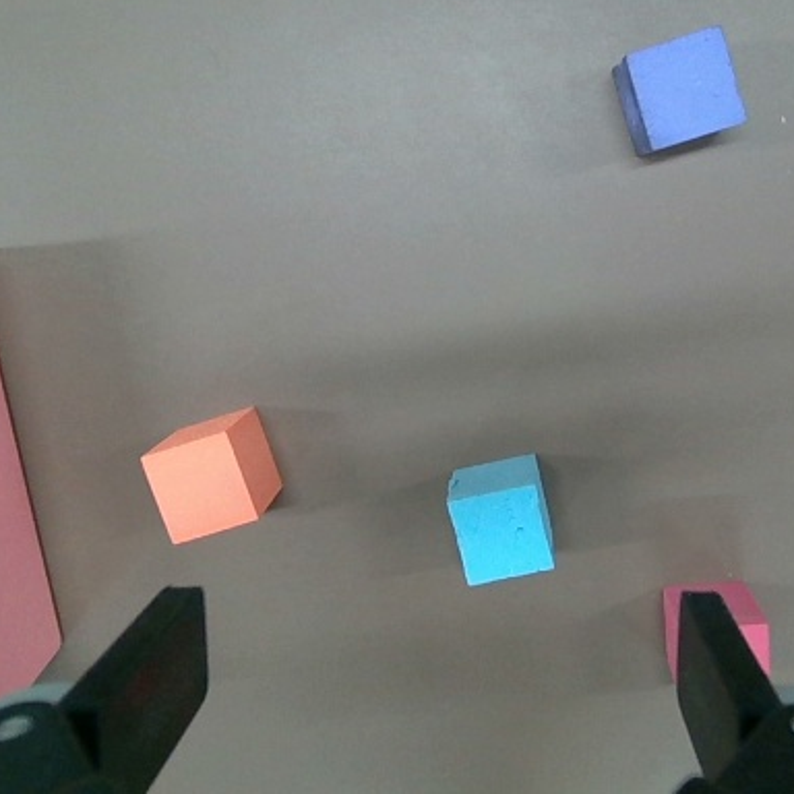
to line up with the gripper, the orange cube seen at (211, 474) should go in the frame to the right.
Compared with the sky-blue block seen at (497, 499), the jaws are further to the left in the image.
